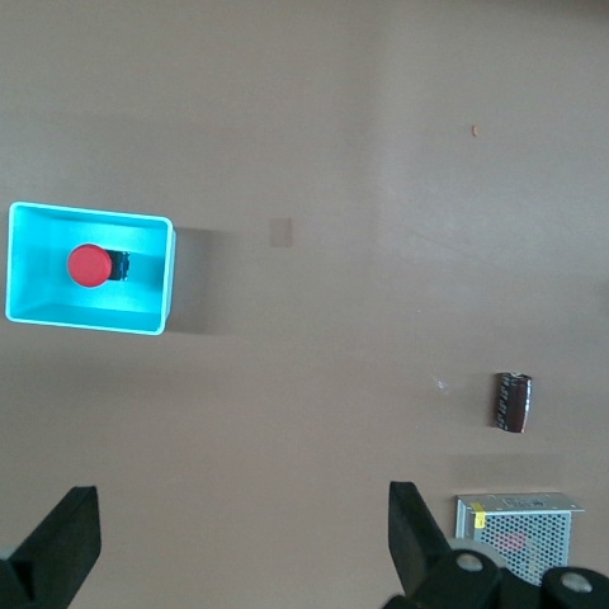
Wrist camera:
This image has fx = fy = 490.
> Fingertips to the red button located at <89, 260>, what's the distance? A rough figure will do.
The red button located at <89, 260> sits 33 cm from the gripper's fingertips.
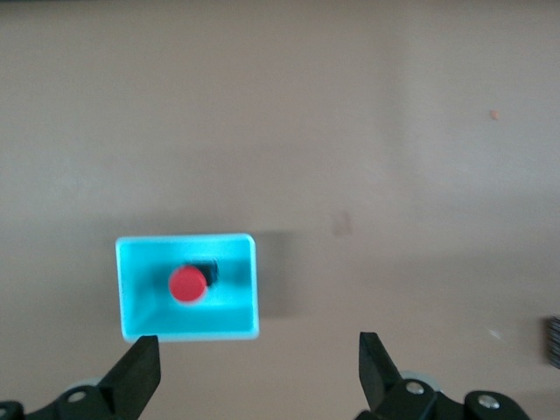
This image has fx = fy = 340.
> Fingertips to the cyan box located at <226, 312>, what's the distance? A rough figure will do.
The cyan box located at <226, 312> sits 26 cm from the gripper's fingertips.
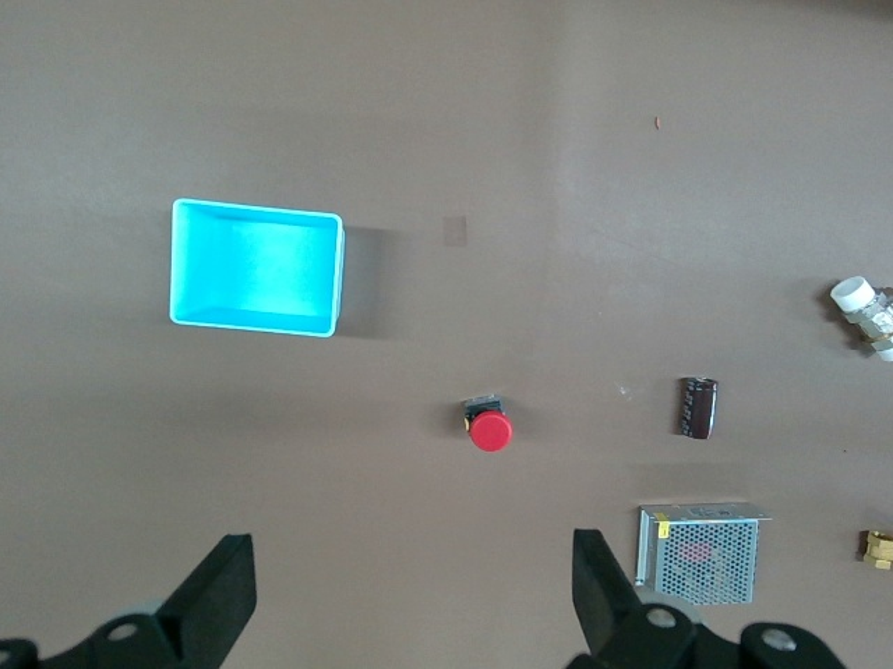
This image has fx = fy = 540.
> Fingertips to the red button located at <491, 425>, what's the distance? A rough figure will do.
The red button located at <491, 425> sits 34 cm from the gripper's fingertips.
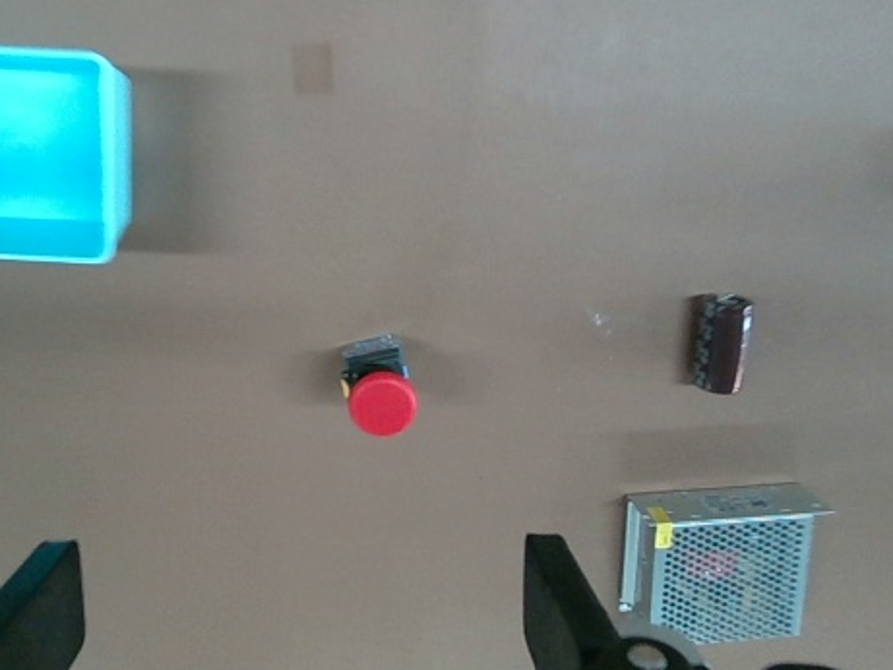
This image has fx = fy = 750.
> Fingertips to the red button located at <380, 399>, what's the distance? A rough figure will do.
The red button located at <380, 399> sits 26 cm from the gripper's fingertips.
